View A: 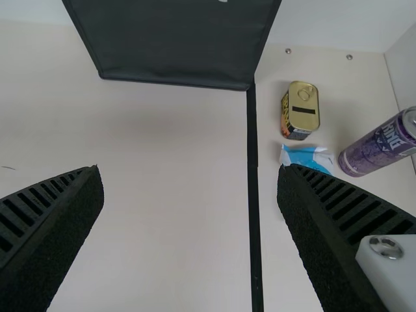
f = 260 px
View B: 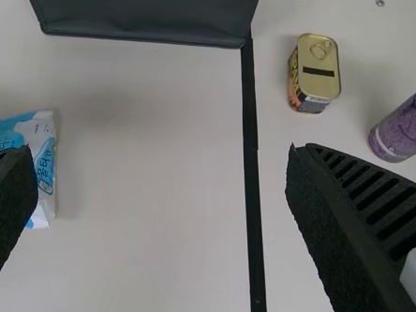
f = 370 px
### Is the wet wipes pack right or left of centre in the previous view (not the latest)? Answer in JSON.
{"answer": "right"}

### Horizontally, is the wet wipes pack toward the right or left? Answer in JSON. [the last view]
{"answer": "left"}

